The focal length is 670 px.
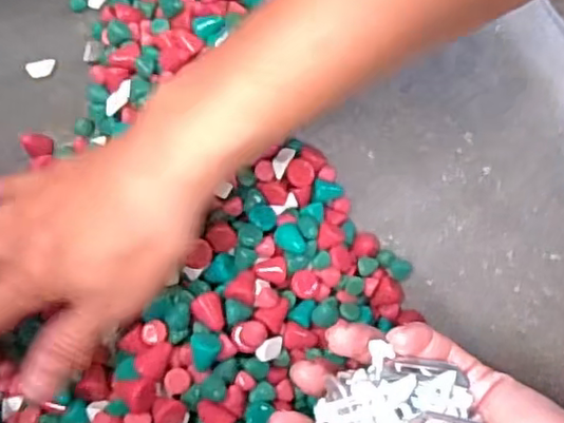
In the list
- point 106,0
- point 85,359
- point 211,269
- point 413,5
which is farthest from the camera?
point 106,0

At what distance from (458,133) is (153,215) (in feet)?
0.556

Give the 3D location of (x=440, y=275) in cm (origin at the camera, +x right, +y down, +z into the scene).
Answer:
(8.3, 3.3, 34.1)

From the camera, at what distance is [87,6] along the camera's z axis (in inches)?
15.41

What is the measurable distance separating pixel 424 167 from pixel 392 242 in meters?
0.043

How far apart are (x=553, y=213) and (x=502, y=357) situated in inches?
3.14

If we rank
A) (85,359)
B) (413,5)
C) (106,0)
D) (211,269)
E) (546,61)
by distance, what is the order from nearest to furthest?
1. (413,5)
2. (85,359)
3. (211,269)
4. (546,61)
5. (106,0)

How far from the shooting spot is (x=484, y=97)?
1.141ft

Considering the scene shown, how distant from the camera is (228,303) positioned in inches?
12.15

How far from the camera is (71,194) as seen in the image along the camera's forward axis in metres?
0.282

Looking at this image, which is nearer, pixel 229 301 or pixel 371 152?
pixel 229 301

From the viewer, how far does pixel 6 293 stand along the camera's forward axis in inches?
11.39

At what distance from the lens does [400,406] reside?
0.252 meters

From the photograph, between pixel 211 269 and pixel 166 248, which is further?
pixel 211 269

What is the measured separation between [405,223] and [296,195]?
0.194 ft

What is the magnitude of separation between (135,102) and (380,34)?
0.497ft

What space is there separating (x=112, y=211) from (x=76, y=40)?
0.162 meters

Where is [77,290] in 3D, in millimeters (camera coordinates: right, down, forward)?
(-81, 32, 272)

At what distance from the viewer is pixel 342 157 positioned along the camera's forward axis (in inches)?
13.95

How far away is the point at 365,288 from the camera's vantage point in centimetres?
33.2

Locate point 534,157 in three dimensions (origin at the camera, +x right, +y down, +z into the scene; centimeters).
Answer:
(13.3, -2.9, 34.4)

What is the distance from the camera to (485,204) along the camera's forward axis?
0.340 metres

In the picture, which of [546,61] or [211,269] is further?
[546,61]
